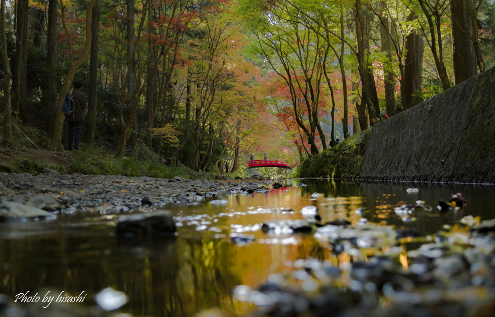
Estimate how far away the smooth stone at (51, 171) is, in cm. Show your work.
Opposite edges: (42, 171), (59, 172)
True span ≈ 34.3 cm
Span in the image = sqrt((59 - 42)^2 + (172 - 171)^2) = 17 px
Focal length ≈ 350 px
Distance = focal length * true span / span in the image = 350 * 34.3 / 17 = 706.2 cm
